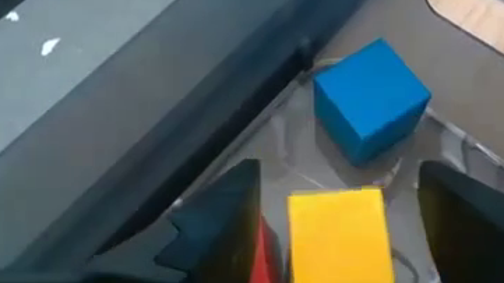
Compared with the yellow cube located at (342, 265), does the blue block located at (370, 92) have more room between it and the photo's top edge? no
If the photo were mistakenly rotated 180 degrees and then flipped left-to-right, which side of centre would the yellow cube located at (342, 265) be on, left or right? right
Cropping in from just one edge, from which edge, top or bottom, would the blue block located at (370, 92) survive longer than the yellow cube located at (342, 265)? bottom
